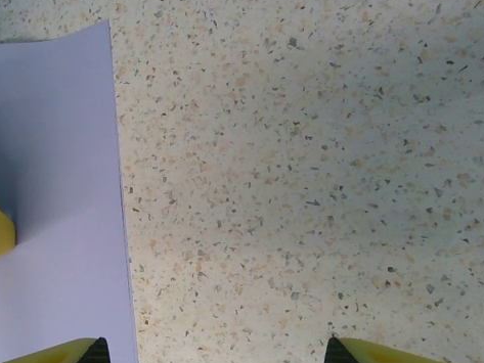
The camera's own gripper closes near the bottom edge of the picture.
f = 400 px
If the hand keeps moving straight where it points, how far until the fingertips are level with the paper at column 51, row 165? I need it in cm. Leave out the unit. 14
With a tolerance of 4 cm, is the gripper pointed at the paper at column 51, row 165? (yes/no) no
